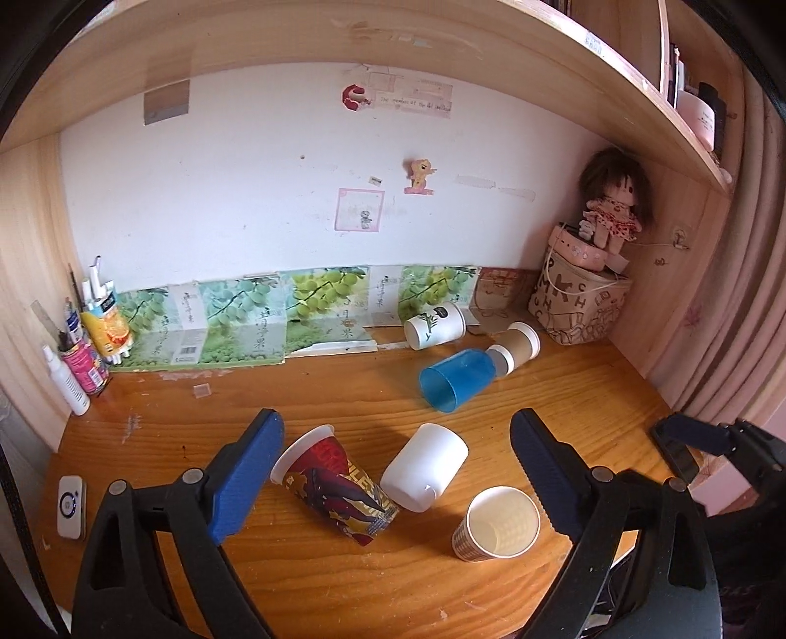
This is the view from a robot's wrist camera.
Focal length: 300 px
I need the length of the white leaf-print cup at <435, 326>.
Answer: 103 mm, roughly.
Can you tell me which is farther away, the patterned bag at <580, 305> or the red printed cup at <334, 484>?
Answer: The patterned bag is farther.
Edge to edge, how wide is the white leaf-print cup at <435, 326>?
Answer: I'd estimate 59 mm.
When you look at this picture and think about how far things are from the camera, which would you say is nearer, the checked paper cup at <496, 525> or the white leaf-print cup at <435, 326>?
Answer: Going with the checked paper cup.
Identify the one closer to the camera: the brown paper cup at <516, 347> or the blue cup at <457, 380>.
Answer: The blue cup is closer.
